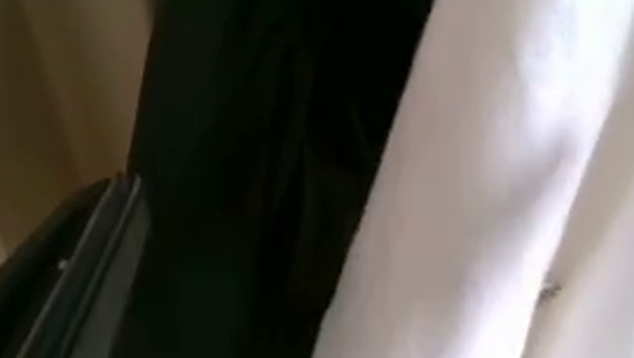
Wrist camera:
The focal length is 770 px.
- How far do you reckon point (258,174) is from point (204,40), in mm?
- 56mm
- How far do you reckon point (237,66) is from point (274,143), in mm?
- 36mm
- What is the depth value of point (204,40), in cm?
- 22.6cm
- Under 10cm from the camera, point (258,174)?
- no
